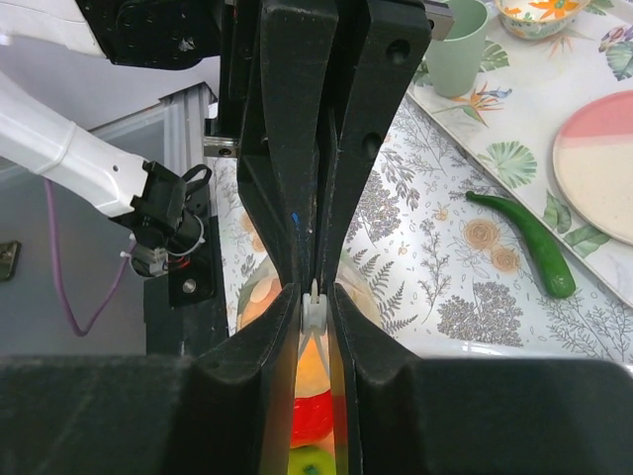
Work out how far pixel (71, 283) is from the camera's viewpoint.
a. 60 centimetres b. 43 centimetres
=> a
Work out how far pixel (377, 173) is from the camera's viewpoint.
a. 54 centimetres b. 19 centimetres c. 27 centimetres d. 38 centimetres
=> a
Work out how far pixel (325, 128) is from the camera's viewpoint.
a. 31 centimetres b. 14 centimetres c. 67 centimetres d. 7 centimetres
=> b
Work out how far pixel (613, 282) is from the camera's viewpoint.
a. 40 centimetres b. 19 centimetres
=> a
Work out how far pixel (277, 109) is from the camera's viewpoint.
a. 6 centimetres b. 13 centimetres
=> b
